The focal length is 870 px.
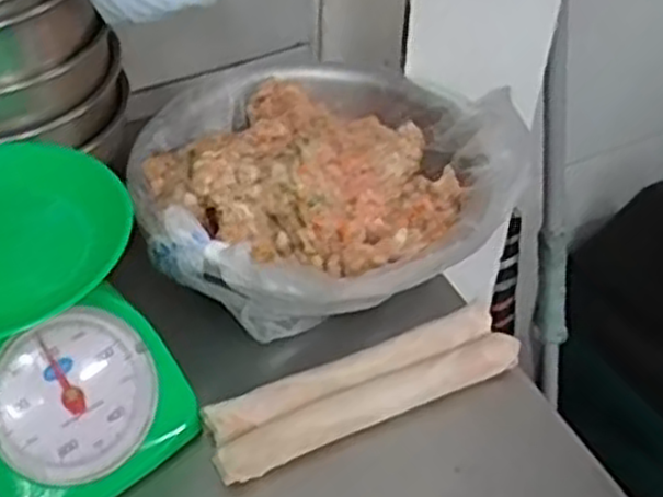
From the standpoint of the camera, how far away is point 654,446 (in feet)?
4.18

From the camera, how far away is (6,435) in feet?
1.64

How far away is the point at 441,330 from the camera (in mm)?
608

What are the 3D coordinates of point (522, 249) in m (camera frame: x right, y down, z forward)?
(0.220, 0.001, 1.023)

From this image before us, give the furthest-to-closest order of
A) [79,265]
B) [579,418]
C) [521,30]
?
1. [579,418]
2. [521,30]
3. [79,265]

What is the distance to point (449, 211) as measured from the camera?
25.65 inches

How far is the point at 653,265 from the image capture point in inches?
44.01

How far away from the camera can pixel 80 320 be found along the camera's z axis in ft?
1.70

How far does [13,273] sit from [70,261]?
32 millimetres

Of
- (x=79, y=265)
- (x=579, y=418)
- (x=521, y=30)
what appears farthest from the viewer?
(x=579, y=418)

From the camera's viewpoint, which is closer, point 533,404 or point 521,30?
point 533,404

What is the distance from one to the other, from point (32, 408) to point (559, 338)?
74.0 cm

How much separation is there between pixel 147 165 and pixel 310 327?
17.3 centimetres

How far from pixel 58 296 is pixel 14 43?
189 millimetres

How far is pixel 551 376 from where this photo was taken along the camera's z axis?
3.745 ft

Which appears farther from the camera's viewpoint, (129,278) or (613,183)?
(613,183)

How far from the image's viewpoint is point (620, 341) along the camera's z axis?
47.18 inches

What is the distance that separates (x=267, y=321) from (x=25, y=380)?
173mm

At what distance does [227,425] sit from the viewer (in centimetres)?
54.8

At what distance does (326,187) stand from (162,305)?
15.1cm

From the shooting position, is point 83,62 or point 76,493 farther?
point 83,62

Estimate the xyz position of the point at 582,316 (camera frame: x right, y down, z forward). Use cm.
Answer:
(34.1, 9.4, 120.6)

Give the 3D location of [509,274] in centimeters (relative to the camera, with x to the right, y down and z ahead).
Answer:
(20.9, 3.1, 104.4)
